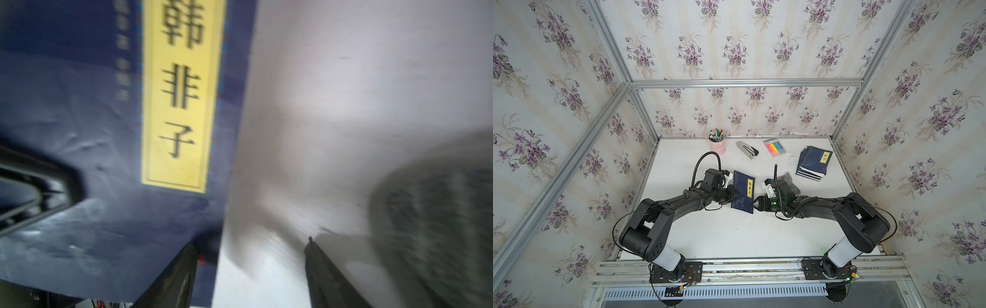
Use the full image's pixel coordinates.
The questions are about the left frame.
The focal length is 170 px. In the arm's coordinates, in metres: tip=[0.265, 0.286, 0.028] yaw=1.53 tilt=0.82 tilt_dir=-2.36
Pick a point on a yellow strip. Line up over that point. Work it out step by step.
Yellow strip: pixel (178, 93)
Going straight down, the gripper lands at: (267, 239)
Offset right in the picture ≈ -0.002 m
Offset up in the picture ≈ 0.071 m
Picture right, in the arm's axes = (cos(yaw), sin(yaw)) = (cos(1.53), sin(1.53)) = (0.041, 0.999)
Picture up, in the arm's axes = (-sin(yaw), cos(yaw)) = (-0.999, 0.041)
Move = offset right × picture right + offset up × picture up = -0.002 × (0.041, 0.999) + 0.071 × (-0.999, 0.041) = (-0.071, 0.001) m
New position = tip + move = (0.265, 0.286) + (-0.071, 0.001) = (0.194, 0.287) m
Length of the move = √((-0.071)² + 0.001²) = 0.071 m
Lined up to begin with (within 0.02 m)? 0.071 ≥ 0.02, so no
